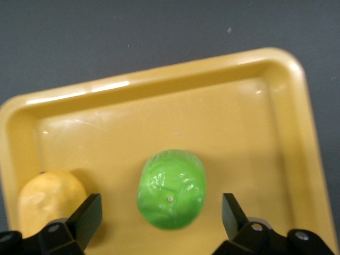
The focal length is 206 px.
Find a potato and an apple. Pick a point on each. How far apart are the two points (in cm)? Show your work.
Potato: pixel (50, 199), depth ≈ 18.5 cm
Apple: pixel (171, 189), depth ≈ 16.7 cm
Difference across the image ≈ 11.1 cm
Depth difference = 18.5 − 16.7 = 1.8 cm
Total distance = √(difference across the image² + depth difference²) = √(11.1² + 1.8²) = 11.2 cm
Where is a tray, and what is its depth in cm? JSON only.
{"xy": [239, 106], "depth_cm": 23.9}
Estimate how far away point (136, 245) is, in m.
0.239
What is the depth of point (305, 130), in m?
0.213
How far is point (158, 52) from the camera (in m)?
0.242
